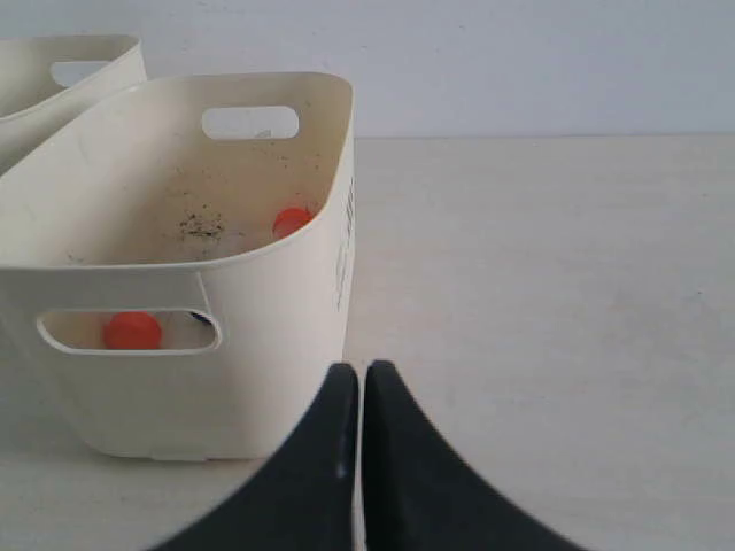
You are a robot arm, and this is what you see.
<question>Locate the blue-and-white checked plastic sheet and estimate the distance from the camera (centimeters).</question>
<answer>I don't see a blue-and-white checked plastic sheet.</answer>
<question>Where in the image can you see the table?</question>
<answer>(551,288)</answer>
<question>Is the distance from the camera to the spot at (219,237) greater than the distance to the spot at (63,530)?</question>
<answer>yes</answer>
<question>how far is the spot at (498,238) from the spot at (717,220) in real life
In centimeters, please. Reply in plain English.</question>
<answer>Roughly 18.5 centimetres in a straight line.</answer>
